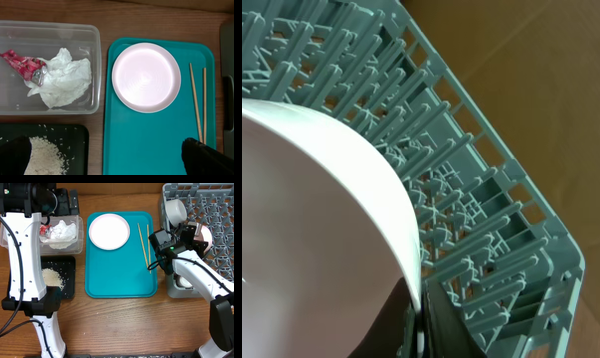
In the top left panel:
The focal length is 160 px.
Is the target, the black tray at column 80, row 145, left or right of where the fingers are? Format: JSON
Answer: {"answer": "left"}
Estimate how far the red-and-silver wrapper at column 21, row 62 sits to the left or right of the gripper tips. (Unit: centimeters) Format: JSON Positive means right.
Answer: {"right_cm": -20.1}
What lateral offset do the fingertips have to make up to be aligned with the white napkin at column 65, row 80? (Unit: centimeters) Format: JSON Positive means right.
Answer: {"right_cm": -10.2}
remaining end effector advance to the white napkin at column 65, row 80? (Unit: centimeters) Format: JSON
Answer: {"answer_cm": 28.1}
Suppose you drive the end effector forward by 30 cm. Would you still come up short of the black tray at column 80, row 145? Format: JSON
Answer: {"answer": false}
